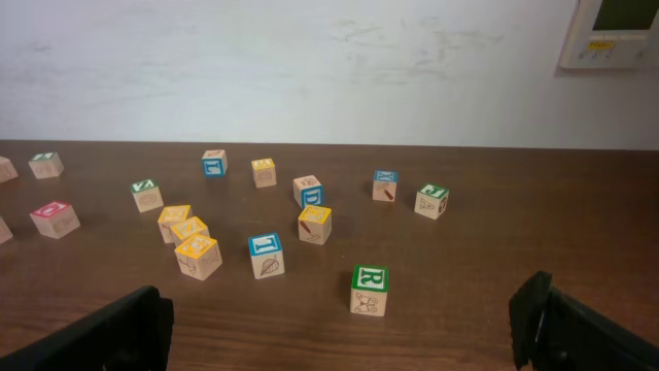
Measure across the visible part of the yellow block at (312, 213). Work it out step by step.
Actual size ≈ 3.1 cm
Opposite edges: (301, 212), (328, 216)
Size in pixels = √((328 − 301)² + (216 − 212)²) = 27 px
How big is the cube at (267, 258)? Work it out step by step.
Actual size ≈ 4.2 cm
Opposite edges: (263, 235), (270, 276)
Size in pixels = √((270 − 263)² + (276 − 235)²) = 42 px
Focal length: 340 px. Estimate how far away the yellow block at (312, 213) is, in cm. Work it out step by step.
Depth = focal length × actual size / size in pixels = 340 × 3.1 / 27 = 39.0 cm
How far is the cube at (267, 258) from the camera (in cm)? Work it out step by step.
Depth = focal length × actual size / size in pixels = 340 × 4.2 / 42 = 34.0 cm
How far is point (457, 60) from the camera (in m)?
0.56
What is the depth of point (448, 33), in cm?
54.1
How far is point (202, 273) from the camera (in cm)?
33.4
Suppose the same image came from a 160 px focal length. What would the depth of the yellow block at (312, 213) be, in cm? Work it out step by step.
Depth = focal length × actual size / size in pixels = 160 × 3.1 / 27 = 18.4 cm
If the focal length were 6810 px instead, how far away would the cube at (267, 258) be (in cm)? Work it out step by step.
Depth = focal length × actual size / size in pixels = 6810 × 4.2 / 42 = 681.0 cm
